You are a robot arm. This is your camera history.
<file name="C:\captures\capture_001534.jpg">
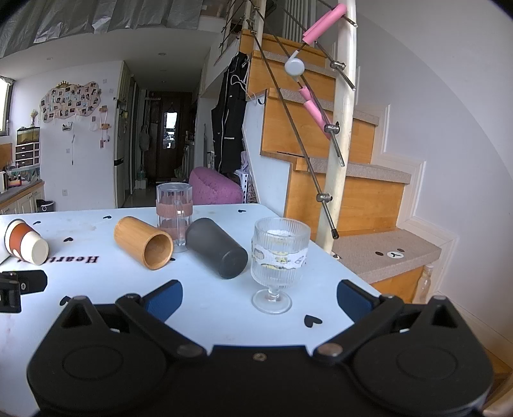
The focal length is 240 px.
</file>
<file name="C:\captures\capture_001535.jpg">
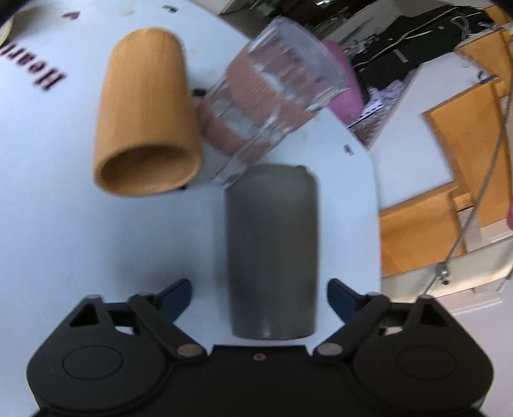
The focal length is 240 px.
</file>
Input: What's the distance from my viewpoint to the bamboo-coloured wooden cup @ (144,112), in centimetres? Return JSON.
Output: {"value_cm": 10.2}
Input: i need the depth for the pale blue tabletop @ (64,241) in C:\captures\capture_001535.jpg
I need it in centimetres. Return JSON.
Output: {"value_cm": 11.1}
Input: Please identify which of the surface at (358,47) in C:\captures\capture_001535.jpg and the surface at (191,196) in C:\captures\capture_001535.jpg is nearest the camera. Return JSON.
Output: {"value": "surface at (191,196) in C:\\captures\\capture_001535.jpg"}
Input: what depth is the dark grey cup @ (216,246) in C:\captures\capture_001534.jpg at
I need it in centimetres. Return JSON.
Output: {"value_cm": 37.7}
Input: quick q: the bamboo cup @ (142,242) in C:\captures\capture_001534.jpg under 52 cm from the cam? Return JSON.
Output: {"value": true}
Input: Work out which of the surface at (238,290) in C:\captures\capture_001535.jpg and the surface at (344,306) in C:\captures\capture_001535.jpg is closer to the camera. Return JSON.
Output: {"value": "surface at (344,306) in C:\\captures\\capture_001535.jpg"}
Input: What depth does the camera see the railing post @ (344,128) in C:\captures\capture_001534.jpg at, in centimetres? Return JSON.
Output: {"value_cm": 49.8}
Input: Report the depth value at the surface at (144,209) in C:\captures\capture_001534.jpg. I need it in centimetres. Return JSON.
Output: {"value_cm": 67.3}
